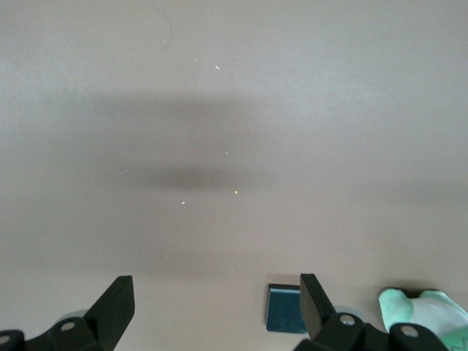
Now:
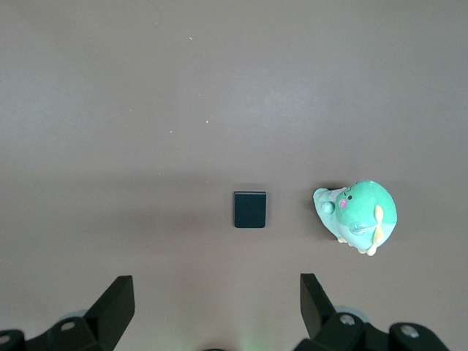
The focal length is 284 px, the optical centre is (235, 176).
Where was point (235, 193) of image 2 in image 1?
[269, 287]
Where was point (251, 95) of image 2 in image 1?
[304, 158]
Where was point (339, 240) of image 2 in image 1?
out of view
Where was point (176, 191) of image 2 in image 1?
[188, 280]
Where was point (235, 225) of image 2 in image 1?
[267, 328]
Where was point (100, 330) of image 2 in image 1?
on the gripper
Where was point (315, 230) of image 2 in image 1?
hidden
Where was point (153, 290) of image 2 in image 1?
out of view
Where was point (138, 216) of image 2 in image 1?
[137, 305]
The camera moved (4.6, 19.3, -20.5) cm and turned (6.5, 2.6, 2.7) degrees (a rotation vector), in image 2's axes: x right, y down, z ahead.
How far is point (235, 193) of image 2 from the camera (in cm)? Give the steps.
In image 1: (269, 287)
Lens distortion: small
Corrected for the turn = (269, 287) rotated by (-6.5, -2.6, -2.7) degrees = (264, 324)
Shift in y = 324 - 193 = 131 px
Pixels from centre = 324 - 176 = 148 px
Depth = (focal length · move down - pixels from centre · move ahead) / shift = (284 · 19.3 - 148 · (-20.5)) / 131 = (5481.2 - (-3034)) / 131 = 8515.2 / 131 = 65.0 cm
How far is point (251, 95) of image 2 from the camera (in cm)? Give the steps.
In image 1: (304, 158)
Lens distortion: small
Corrected for the turn = (304, 158) rotated by (-6.5, -2.6, -2.7) degrees = (290, 187)
Shift in y = 187 - 95 = 92 px
Pixels from centre = 187 - 176 = 11 px
Depth = (focal length · move down - pixels from centre · move ahead) / shift = (284 · 19.3 - 11 · (-20.5)) / 92 = (5481.2 - (-225.5)) / 92 = 5706.7 / 92 = 62.0 cm
